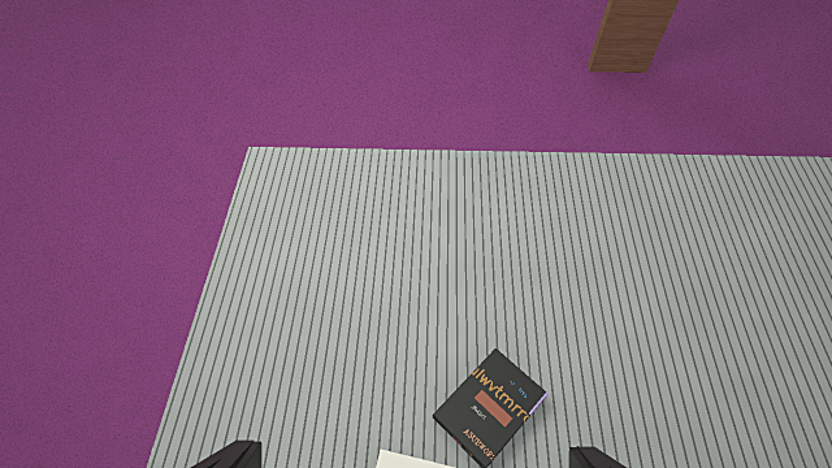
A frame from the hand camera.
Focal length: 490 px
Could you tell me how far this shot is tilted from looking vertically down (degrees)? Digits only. 34
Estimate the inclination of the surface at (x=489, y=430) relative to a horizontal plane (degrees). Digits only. 0
